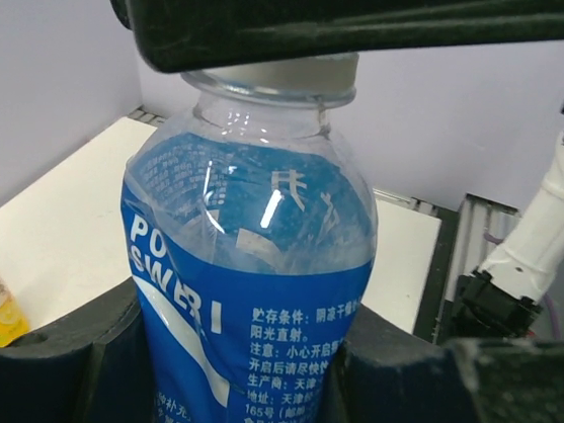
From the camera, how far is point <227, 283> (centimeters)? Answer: 7 centimeters
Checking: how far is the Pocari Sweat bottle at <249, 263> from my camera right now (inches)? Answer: 3 inches
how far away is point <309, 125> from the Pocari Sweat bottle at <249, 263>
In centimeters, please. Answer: 3 centimeters
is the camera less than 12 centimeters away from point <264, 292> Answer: yes
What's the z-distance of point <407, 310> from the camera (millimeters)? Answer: 655 millimeters
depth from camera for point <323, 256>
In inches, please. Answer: 3 inches
